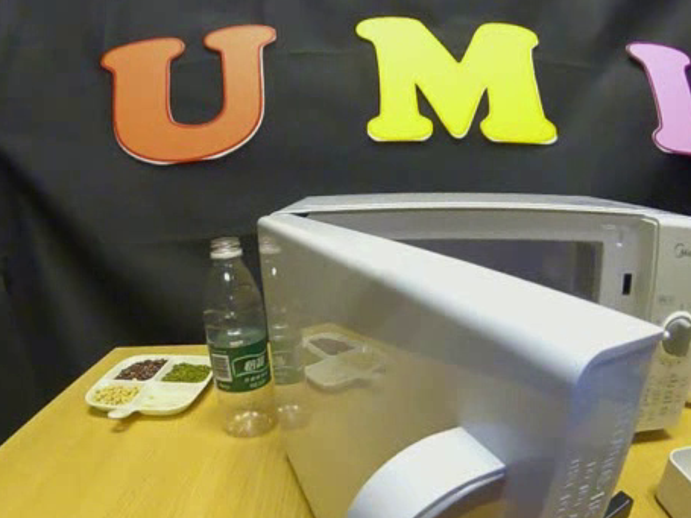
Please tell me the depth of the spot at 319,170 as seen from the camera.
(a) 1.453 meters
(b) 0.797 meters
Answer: b
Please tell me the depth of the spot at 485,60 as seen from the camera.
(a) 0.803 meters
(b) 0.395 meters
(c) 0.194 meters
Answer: a
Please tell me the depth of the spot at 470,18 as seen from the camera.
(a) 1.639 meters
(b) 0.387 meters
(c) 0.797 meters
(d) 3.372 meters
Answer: c
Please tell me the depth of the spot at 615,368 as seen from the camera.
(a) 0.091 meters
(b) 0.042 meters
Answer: a
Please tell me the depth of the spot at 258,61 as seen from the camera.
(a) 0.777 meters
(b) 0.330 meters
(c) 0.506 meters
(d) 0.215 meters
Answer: a
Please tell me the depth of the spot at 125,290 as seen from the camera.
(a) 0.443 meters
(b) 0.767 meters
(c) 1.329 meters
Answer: b
